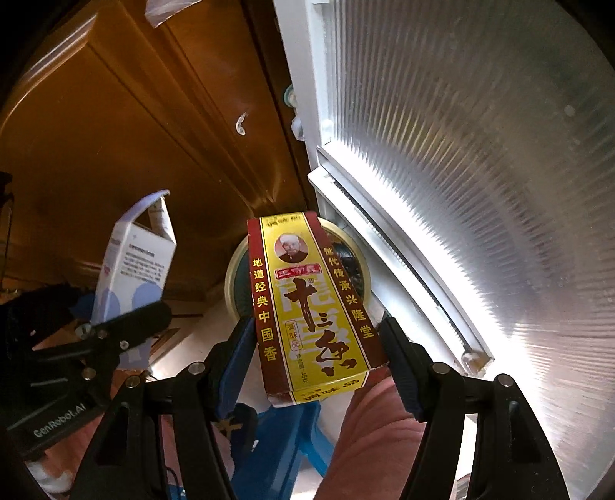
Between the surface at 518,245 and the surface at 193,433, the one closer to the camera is the surface at 193,433.
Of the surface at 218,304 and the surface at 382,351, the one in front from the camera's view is the surface at 382,351.
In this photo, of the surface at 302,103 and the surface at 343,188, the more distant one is the surface at 343,188.
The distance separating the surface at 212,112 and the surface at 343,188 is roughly 5.7 inches.
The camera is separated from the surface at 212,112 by 6.8 inches.
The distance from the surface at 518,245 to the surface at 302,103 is 7.1 inches.
